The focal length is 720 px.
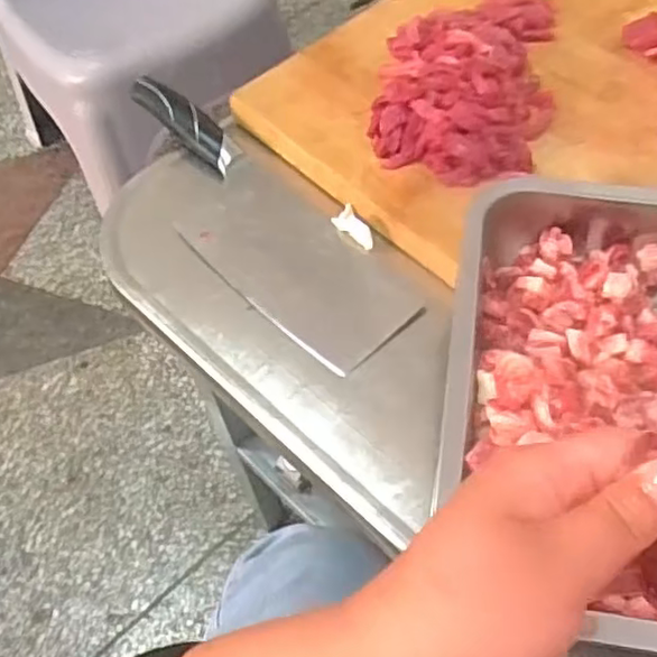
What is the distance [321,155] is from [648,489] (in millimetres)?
368

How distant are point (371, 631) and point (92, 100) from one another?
34.21 inches

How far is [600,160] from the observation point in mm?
493

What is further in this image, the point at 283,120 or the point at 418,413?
the point at 283,120

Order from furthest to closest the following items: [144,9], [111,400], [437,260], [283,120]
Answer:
[144,9] → [111,400] → [283,120] → [437,260]

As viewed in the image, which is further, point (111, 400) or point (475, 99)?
point (111, 400)

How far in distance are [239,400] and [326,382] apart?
55 millimetres

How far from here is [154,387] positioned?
99.4 cm

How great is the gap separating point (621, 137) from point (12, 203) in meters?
1.018

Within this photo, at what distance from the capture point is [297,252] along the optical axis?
0.490 m

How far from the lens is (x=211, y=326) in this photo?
47.2cm

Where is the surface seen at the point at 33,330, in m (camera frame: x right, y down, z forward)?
(-0.444, 0.003, 1.081)

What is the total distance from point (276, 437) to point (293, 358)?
55 millimetres

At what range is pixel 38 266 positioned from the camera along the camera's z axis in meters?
1.138

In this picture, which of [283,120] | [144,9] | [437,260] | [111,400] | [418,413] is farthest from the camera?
[144,9]

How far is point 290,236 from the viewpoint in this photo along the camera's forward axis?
1.631ft

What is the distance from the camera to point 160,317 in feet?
1.568

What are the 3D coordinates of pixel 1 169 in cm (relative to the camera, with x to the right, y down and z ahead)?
(-56.9, -27.6, 126.3)

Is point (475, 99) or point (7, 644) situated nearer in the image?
point (475, 99)

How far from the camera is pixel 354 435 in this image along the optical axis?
419mm

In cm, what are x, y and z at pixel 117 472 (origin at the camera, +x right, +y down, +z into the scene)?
(-27.9, 19.0, 94.0)

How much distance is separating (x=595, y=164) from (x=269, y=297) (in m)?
0.239

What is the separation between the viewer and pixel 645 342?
1.239 ft
